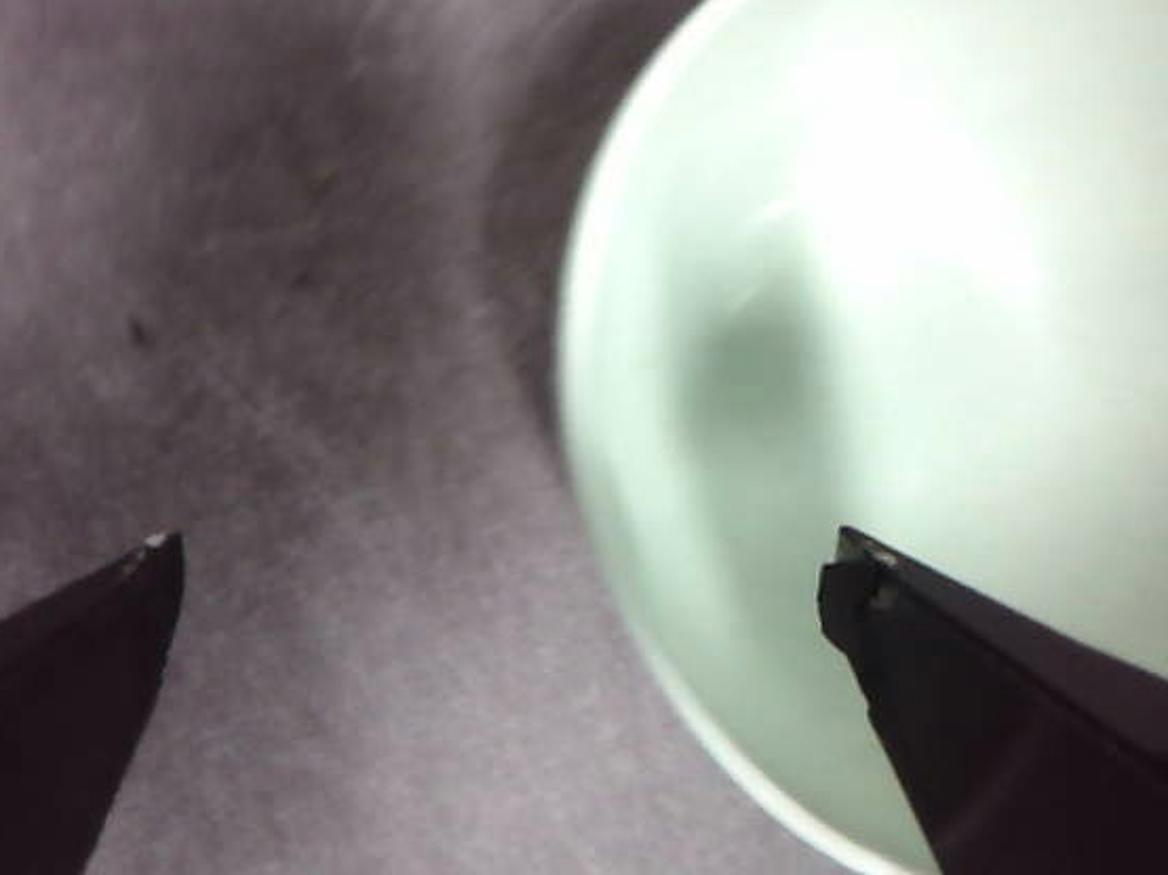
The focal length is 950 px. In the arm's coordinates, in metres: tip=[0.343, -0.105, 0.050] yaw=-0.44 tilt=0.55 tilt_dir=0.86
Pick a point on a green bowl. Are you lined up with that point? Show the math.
Green bowl: pixel (865, 283)
Where the gripper would land: (473, 556)
Offset right in the image ≈ 0.073 m
Offset up in the image ≈ 0.051 m
Image right, in the arm's axes = (cos(yaw), sin(yaw)) = (cos(-0.44), sin(-0.44)) = (0.905, -0.426)
Image up, in the arm's axes = (-sin(yaw), cos(yaw)) = (0.426, 0.905)
Move = offset right × image right + offset up × image up = 0.073 × (0.905, -0.426) + 0.051 × (0.426, 0.905) = (0.088, 0.015) m
New position = tip + move = (0.343, -0.105) + (0.088, 0.015) = (0.431, -0.090) m
Distance to move = √(0.088² + 0.015²) = 0.089 m
Lined up (within 0.02 m)? 0.089 ≥ 0.02, so no
